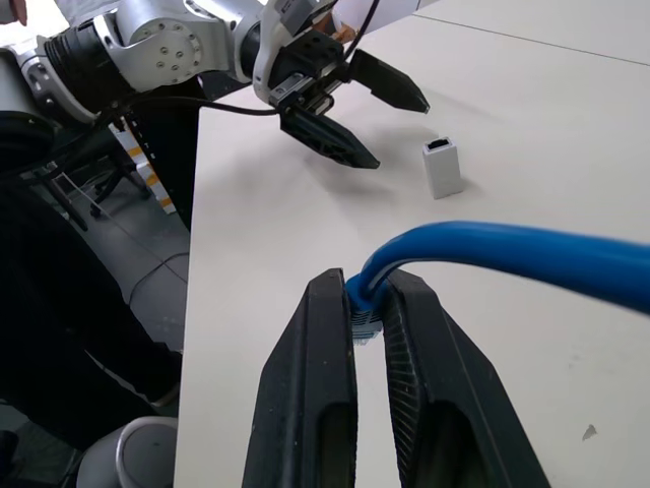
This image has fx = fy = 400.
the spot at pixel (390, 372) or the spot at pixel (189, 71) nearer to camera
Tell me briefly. It's the spot at pixel (390, 372).
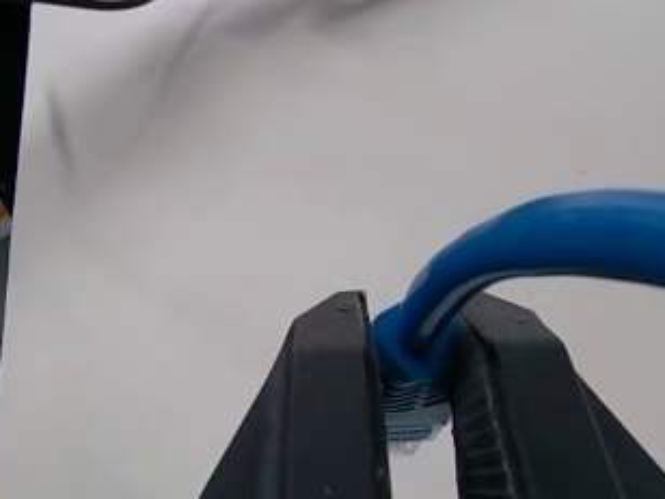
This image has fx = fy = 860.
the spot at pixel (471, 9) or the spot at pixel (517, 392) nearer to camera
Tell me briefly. It's the spot at pixel (517, 392).
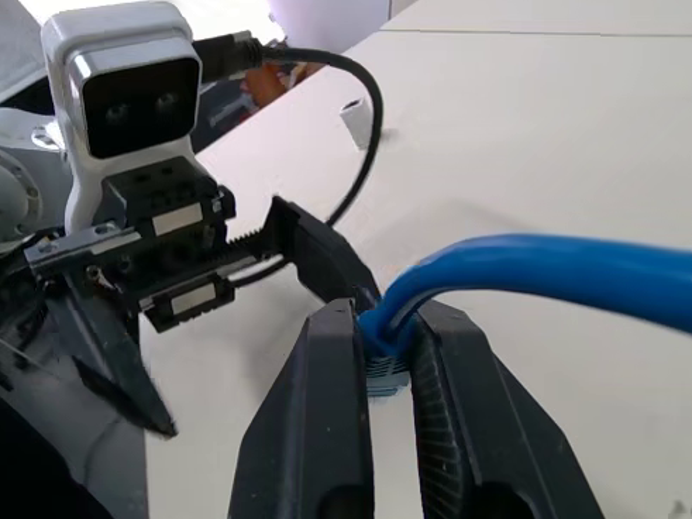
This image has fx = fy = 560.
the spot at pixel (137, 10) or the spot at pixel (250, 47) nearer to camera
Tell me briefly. It's the spot at pixel (137, 10).
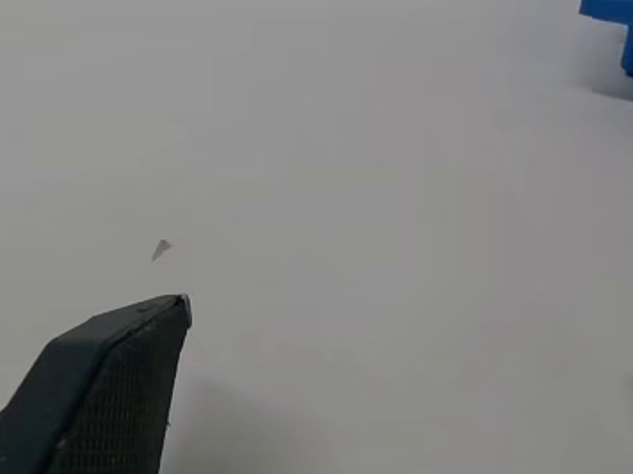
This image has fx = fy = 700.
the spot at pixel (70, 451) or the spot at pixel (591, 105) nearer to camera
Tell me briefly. It's the spot at pixel (70, 451).
